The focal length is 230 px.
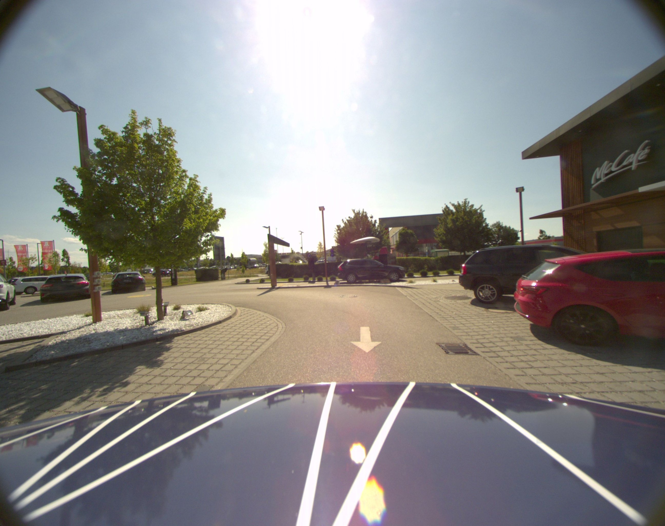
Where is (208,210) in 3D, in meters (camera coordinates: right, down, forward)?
(-3.55, -1.54, 6.60)

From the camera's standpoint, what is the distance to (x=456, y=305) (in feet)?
25.5

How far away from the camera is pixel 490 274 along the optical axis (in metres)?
6.60

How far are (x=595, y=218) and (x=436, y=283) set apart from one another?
39.1ft

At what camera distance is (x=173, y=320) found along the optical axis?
6.80 metres

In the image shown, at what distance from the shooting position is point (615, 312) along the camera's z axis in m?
3.41

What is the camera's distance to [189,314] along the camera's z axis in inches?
295

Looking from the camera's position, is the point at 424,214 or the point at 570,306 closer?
the point at 570,306

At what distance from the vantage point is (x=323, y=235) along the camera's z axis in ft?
62.3

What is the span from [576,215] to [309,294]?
62.7 feet

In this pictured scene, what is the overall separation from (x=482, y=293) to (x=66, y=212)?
1114 cm

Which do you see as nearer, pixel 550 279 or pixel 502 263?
pixel 550 279

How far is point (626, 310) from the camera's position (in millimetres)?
3361

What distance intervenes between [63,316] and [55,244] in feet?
123

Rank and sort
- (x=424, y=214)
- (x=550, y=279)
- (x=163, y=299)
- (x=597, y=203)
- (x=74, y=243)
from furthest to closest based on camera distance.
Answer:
1. (x=424, y=214)
2. (x=597, y=203)
3. (x=163, y=299)
4. (x=74, y=243)
5. (x=550, y=279)

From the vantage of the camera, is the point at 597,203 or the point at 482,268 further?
the point at 597,203

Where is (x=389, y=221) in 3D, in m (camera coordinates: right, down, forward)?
(14.27, -11.20, 59.42)

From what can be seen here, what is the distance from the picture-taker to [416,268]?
23.0m

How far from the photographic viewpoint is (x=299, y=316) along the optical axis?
7.30 metres

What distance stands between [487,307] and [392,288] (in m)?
5.53

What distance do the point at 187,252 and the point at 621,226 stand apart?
21610 mm

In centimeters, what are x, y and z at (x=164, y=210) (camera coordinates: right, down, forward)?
(-429, -140, 593)

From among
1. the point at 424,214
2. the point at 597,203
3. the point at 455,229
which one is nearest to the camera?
the point at 597,203
